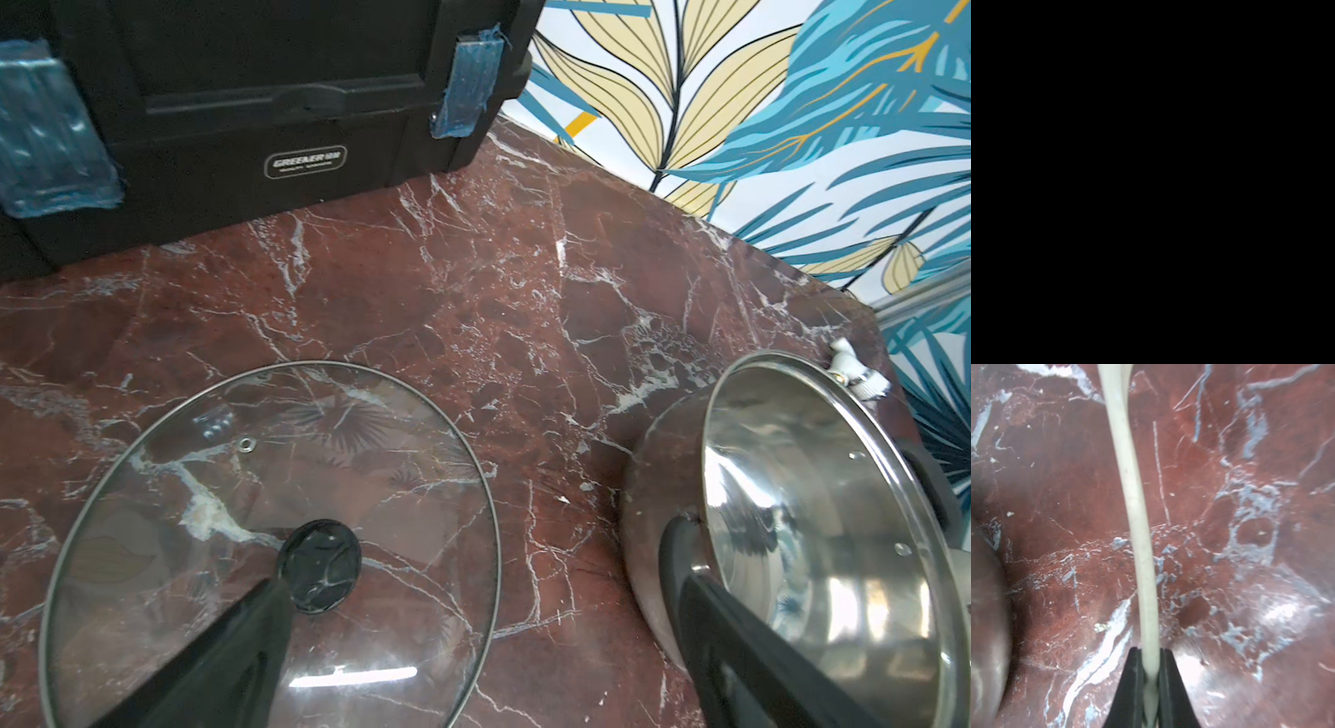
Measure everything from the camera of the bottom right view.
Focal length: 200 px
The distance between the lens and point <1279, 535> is 11 centimetres.
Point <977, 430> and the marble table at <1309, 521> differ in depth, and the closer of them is the marble table at <1309, 521>.
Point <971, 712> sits 11 centimetres from the camera.
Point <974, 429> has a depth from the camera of 15 centimetres.
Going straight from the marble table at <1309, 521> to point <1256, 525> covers 3 centimetres.
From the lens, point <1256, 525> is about 12 centimetres away.
